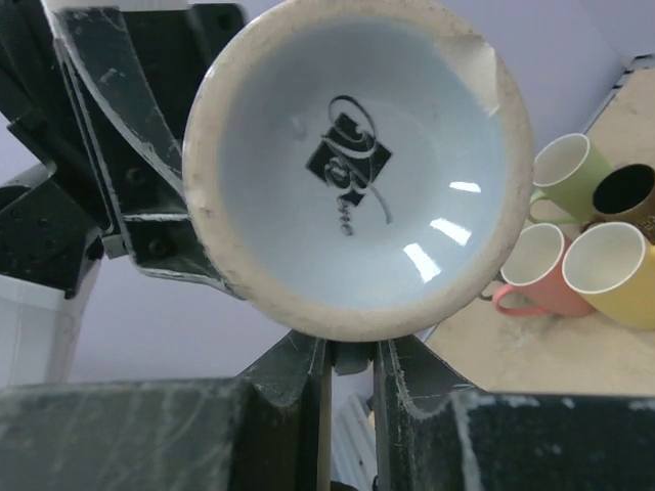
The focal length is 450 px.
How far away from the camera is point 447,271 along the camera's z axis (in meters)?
0.09

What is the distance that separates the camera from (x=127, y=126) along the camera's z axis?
0.17 metres

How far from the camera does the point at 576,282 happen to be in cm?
42.6

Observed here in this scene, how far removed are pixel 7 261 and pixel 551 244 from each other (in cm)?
50.0

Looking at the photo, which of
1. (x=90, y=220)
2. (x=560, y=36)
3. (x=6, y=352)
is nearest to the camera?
(x=90, y=220)

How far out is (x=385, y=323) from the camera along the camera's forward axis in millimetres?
84

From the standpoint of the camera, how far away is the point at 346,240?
0.298 feet

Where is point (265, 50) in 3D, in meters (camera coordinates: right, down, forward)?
(-0.011, -0.034, 0.080)

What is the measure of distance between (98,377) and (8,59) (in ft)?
1.87

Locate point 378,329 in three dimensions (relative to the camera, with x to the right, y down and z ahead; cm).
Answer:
(1.0, 1.6, 8.4)

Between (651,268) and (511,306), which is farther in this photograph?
(511,306)

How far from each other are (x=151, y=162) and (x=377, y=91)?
0.370 feet

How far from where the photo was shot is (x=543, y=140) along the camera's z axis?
0.73 metres

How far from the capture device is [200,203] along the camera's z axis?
8.2 centimetres

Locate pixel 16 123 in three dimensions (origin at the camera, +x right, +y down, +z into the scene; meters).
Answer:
(-0.163, -0.064, 0.244)

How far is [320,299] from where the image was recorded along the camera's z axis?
0.281ft

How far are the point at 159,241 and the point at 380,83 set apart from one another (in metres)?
0.14

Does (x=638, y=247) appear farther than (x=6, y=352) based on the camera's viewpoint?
Yes

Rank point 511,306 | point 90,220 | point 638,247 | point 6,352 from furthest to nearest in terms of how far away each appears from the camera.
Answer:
point 511,306 → point 638,247 → point 6,352 → point 90,220

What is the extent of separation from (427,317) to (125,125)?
137mm

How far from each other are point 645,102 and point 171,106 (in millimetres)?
692

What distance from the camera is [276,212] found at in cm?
8.8

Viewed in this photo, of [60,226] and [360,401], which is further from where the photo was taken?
[360,401]
